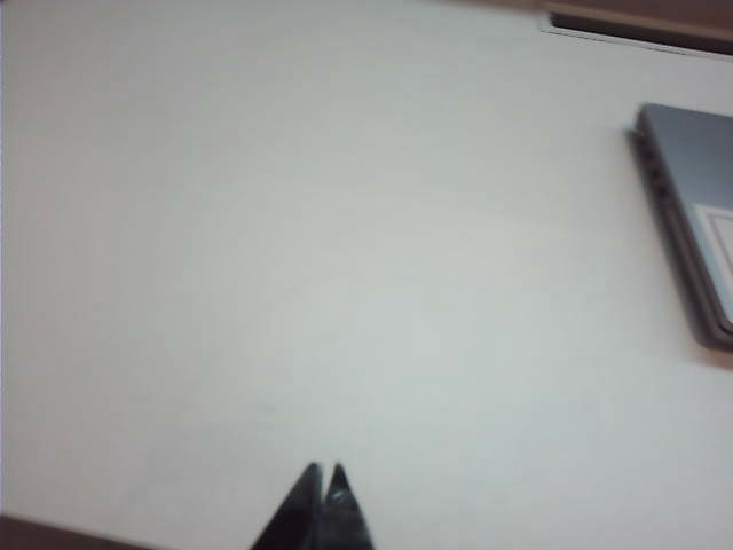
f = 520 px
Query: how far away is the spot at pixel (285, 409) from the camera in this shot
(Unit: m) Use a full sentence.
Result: The spot at pixel (285, 409) is at a depth of 0.221 m.
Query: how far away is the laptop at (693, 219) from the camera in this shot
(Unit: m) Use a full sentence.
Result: The laptop at (693, 219) is at a depth of 0.306 m.
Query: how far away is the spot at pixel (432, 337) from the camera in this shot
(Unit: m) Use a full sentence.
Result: The spot at pixel (432, 337) is at a depth of 0.255 m.
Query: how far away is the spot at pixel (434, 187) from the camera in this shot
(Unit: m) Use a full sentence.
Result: The spot at pixel (434, 187) is at a depth of 0.342 m.
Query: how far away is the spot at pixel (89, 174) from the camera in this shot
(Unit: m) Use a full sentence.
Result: The spot at pixel (89, 174) is at a depth of 0.320 m.
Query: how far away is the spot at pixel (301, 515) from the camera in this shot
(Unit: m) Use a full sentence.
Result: The spot at pixel (301, 515) is at a depth of 0.081 m.
